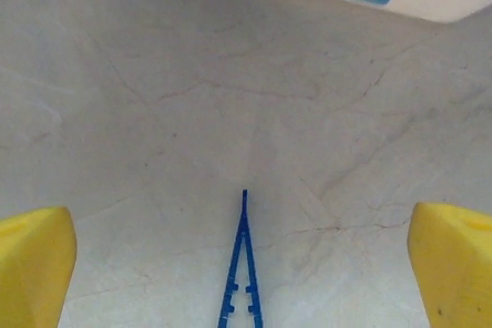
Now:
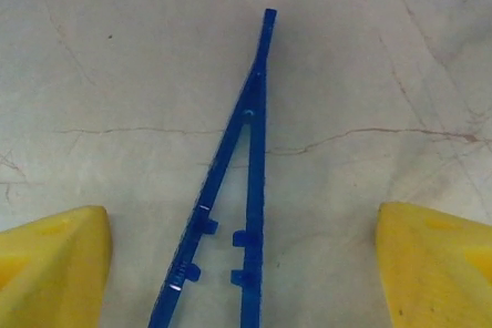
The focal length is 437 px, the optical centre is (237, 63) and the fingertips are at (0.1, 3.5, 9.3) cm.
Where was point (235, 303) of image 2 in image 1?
[251, 321]
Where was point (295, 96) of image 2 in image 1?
[260, 223]
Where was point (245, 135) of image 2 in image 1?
[243, 243]
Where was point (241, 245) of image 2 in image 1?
[249, 292]
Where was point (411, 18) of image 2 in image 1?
[302, 181]
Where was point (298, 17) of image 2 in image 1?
[256, 188]
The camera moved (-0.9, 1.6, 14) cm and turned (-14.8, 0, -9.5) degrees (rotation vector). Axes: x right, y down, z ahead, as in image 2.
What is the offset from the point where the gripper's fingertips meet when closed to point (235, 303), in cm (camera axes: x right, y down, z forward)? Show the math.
Same point in image 1: (251, 321)
Lens distortion: small
With the camera's turn undone = (251, 321) rotated by (14.8, 0, 9.5) degrees = (220, 186)
Disparity in y = 186 - 303 = -117 px
Pixels from centre = 186 - 63 = 123 px
Depth = (focal length * move down - pixels from centre * move ahead) / disparity = (437 * 1.6 - 123 * 14) / (-117) = (699.2 - 1722) / (-117) = -1022.8 / (-117) = 8.7 cm
Right of the camera = (x - centre x) * depth / focal length = (235 - 237) * 8.7 / 437 = 0.0 cm
Down from the camera = (y - centre y) * depth / focal length = (303 - 63) * 8.7 / 437 = 4.8 cm
From the fingertips = (right, down, depth) - fingertips = (0.0, 4.8, 8.7) - (0.1, 3.5, 9.3) = (-0.1, 1.3, -0.6) cm
Would closing now pinch that exact spot? yes
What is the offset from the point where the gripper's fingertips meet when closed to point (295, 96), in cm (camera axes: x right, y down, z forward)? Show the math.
Same point in image 1: (260, 223)
Lens distortion: small
With the camera's turn undone = (260, 223) rotated by (14.8, 0, 9.5) degrees = (243, 106)
Disparity in x = 243 - 295 = -52 px
Pixels from centre = 243 - 237 = 6 px
Depth = (focal length * move right - pixels from centre * move ahead) / disparity = (437 * (-0.9) - 6 * 14) / (-52) = (-393.3 - 84) / (-52) = -477.3 / (-52) = 9.2 cm
Right of the camera = (x - centre x) * depth / focal length = (295 - 237) * 9.2 / 437 = 1.2 cm
Down from the camera = (y - centre y) * depth / focal length = (96 - 63) * 9.2 / 437 = 0.7 cm
From the fingertips = (right, down, depth) - fingertips = (1.2, 0.7, 9.2) - (0.1, 3.5, 9.3) = (1.1, -2.8, -0.1) cm
Would closing now pinch that exact spot? no
